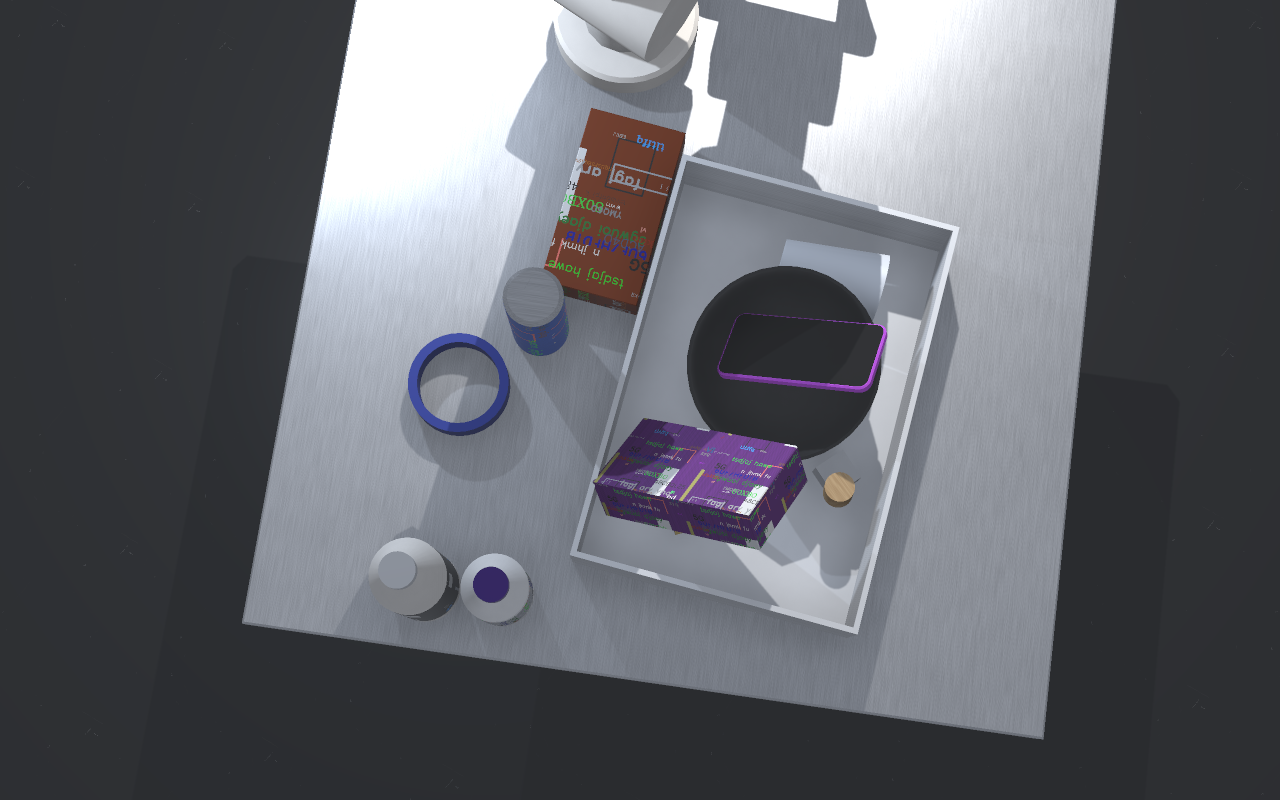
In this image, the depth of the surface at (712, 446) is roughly 1.49m.
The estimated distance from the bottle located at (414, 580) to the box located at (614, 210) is 0.42m.
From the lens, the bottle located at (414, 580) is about 1.37m away.
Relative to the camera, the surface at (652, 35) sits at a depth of 1.51m.
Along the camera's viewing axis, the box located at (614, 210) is 1.58m out.
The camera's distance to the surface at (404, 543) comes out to 1.42m.
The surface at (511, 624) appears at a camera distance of 1.55m.
